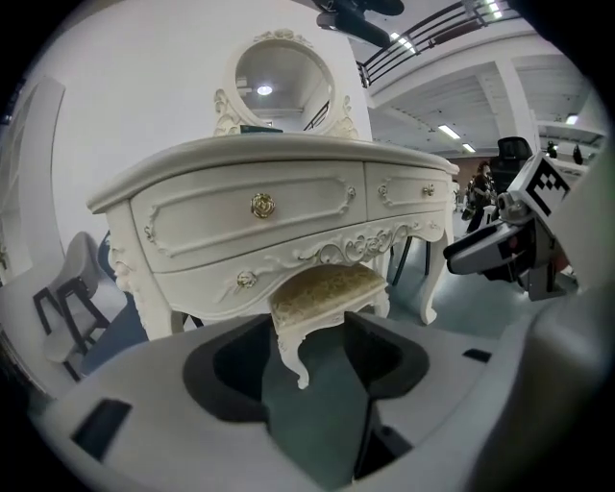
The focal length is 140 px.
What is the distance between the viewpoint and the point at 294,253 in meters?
0.221

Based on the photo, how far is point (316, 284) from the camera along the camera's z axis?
0.398 meters

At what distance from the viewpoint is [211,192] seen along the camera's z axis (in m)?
0.149

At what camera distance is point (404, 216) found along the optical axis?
29.8cm

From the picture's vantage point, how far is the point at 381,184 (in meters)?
0.260

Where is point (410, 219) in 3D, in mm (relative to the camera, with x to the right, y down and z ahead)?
(247, -64, 305)

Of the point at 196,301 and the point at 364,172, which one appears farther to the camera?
the point at 364,172

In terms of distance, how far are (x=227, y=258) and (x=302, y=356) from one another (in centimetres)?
62.1

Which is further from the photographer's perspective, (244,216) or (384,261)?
(384,261)

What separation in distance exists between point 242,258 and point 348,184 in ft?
0.680

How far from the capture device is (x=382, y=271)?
820 millimetres

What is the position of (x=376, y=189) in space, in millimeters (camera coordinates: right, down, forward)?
(134, -111, 261)

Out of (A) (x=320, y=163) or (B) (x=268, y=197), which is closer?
(B) (x=268, y=197)

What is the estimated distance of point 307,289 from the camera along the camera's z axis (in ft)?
1.249

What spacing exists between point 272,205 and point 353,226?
0.153 m

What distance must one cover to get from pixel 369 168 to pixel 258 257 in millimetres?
250

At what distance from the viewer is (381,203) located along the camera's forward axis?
0.274 metres

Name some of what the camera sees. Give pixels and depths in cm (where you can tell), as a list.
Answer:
- white carved dressing table (258, 208): 16.9 cm
- stool (327, 294): 36.0 cm
- grey chair (68, 298)
